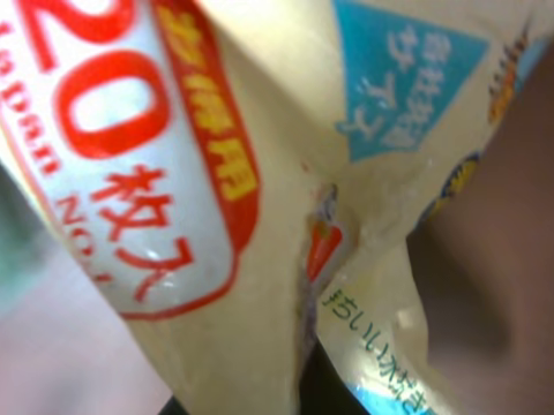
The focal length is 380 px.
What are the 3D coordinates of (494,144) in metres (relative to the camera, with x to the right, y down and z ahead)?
(0.076, -0.022, 0.137)

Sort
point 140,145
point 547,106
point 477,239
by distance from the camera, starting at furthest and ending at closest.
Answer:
point 477,239
point 547,106
point 140,145

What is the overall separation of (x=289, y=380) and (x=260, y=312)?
0.039ft

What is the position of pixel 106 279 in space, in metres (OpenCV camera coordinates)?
(-0.029, 0.012, 0.061)

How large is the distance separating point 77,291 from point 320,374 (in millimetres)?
121

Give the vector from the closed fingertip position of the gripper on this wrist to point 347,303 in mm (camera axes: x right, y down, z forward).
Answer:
(29, -7, 15)

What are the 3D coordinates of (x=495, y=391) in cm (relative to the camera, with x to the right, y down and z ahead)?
(10.8, 9.2, 19.6)

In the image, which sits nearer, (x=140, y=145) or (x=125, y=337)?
(x=140, y=145)

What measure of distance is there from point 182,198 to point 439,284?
0.136 meters

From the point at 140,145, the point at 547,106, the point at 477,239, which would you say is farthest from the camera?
the point at 477,239

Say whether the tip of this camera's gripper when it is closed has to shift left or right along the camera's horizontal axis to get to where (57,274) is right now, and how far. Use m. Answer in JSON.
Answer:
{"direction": "left", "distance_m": 0.080}

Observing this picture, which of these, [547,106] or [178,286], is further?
[547,106]

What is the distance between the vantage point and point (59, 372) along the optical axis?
0.542 ft

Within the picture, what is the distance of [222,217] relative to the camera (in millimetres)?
62

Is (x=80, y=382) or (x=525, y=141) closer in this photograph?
(x=525, y=141)

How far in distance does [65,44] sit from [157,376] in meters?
0.161

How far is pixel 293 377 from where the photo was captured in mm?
63

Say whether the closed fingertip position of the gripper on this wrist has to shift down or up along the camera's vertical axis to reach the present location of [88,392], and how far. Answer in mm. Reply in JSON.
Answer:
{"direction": "down", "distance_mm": 55}

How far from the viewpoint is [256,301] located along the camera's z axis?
0.216ft

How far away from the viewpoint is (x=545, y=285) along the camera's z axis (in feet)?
0.553

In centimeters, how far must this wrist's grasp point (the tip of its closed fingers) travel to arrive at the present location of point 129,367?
10.2

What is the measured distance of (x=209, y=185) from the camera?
0.198ft

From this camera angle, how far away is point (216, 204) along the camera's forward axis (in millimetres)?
61

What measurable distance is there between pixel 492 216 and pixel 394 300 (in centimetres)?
5.9

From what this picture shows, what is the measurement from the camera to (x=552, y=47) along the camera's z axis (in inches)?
4.92

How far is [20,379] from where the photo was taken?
165 mm
